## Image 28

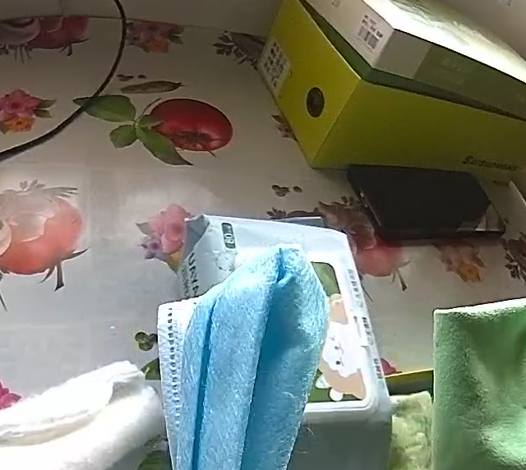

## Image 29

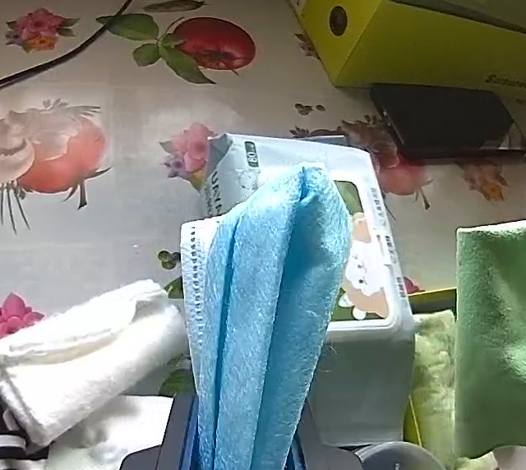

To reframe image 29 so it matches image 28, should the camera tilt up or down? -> up
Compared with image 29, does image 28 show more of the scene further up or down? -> up
